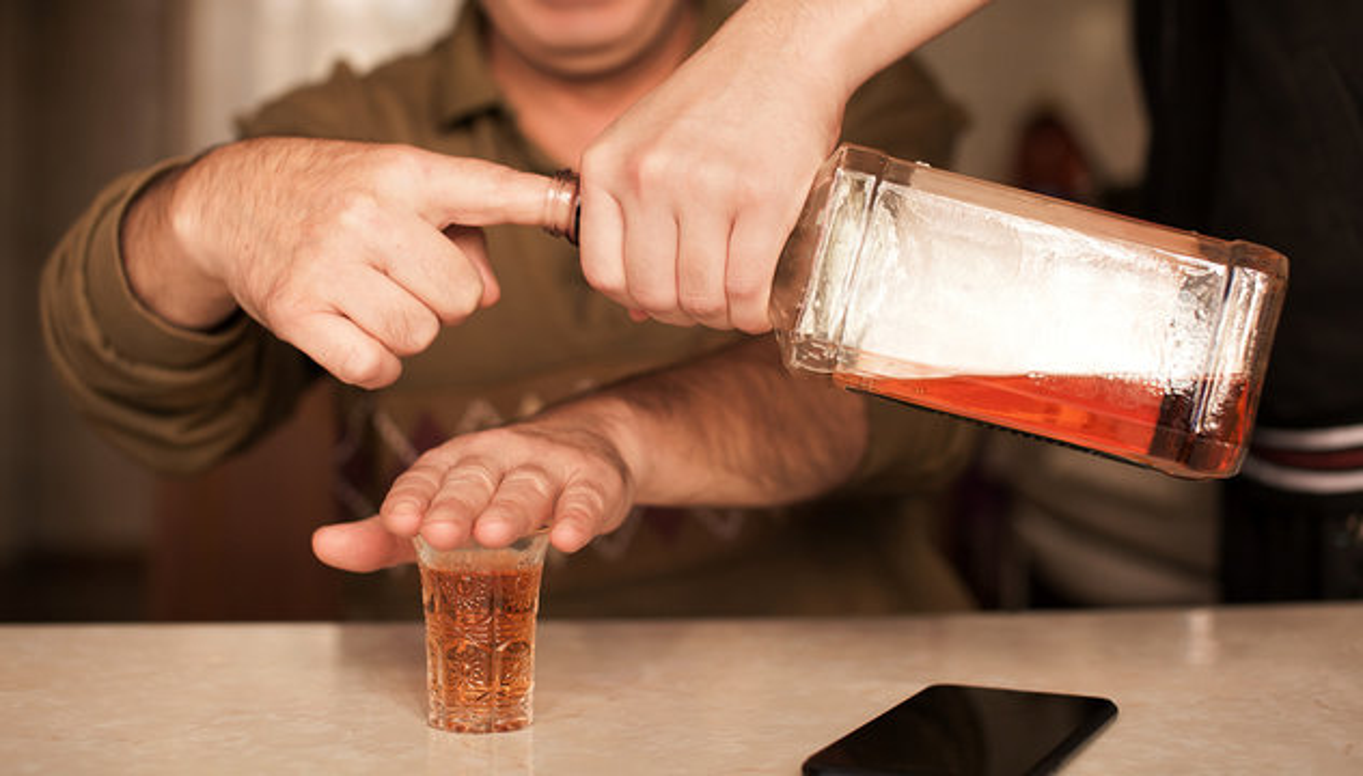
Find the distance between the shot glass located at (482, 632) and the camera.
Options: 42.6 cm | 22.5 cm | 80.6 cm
80.6 cm
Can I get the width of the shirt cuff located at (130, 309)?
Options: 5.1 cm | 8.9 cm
8.9 cm
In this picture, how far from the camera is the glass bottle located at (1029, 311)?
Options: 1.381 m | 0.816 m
0.816 m
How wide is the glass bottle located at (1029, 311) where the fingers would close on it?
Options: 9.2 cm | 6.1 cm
9.2 cm
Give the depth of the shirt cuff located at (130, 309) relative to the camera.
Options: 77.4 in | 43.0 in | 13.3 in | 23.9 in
43.0 in
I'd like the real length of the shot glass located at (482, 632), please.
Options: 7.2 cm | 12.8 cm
7.2 cm
